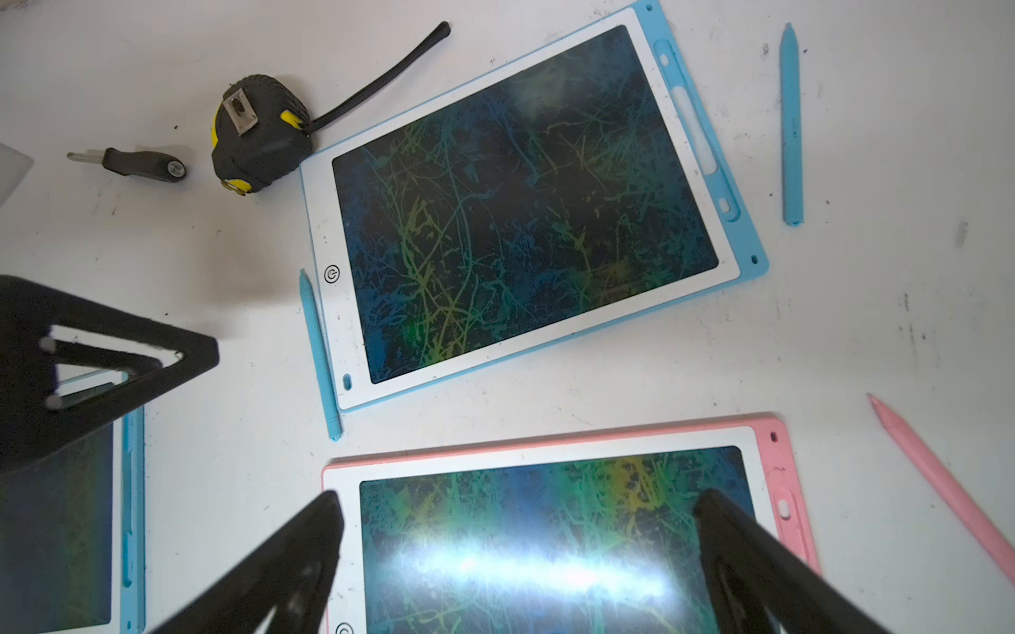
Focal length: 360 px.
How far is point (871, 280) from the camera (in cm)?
18.9
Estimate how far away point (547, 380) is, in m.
0.219
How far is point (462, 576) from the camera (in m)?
0.210
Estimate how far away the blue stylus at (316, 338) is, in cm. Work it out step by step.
Real size: about 12.1 cm
Edge pixels: (302, 269), (337, 439)
Apparent size = sqrt((337 - 302)^2 + (439 - 269)^2) = 174 px
Depth = focal length * real size / apparent size = 360 * 12.1 / 174 = 25.0 cm
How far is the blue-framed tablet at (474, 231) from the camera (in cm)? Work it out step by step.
Real size: about 28.3 cm
Edge pixels: (319, 296), (714, 132)
Apparent size = sqrt((714 - 319)^2 + (296 - 132)^2) = 428 px
Depth = focal length * real size / apparent size = 360 * 28.3 / 428 = 23.8 cm
